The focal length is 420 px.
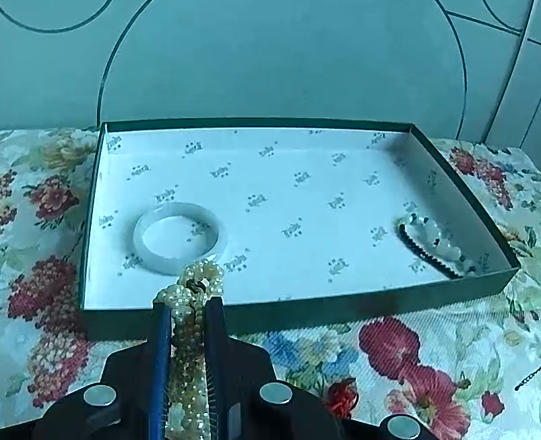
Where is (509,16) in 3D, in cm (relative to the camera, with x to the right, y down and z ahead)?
(34.7, -26.9, 45.3)

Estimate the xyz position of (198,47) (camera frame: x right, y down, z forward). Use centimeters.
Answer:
(-7.3, -18.7, 41.5)

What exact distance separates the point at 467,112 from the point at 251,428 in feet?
1.968

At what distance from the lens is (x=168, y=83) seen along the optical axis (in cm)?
43.6

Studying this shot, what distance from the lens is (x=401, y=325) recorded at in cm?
28.3

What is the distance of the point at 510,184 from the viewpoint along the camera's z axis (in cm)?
46.3

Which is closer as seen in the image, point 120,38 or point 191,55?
point 120,38

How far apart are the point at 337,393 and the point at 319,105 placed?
1.183 ft

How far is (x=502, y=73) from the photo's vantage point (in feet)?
1.691

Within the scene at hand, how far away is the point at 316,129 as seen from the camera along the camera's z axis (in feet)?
1.357

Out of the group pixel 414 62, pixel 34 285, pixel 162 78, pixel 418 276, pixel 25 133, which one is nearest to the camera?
pixel 34 285

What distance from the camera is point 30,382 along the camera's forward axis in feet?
0.655

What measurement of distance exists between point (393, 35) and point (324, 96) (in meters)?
0.118

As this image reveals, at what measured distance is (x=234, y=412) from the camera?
7.1cm

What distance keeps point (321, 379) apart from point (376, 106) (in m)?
0.379

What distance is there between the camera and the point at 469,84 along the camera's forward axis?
0.519m

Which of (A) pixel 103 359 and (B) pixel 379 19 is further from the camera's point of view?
(B) pixel 379 19

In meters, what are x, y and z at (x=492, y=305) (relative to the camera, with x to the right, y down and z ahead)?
(0.191, 0.071, 0.310)

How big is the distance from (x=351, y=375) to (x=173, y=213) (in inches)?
7.19

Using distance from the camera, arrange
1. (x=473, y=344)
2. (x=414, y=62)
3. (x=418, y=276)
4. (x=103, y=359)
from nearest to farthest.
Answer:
1. (x=103, y=359)
2. (x=473, y=344)
3. (x=418, y=276)
4. (x=414, y=62)

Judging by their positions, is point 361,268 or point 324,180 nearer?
point 361,268

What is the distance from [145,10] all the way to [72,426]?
1.359ft

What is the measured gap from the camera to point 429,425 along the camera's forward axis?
0.227 meters
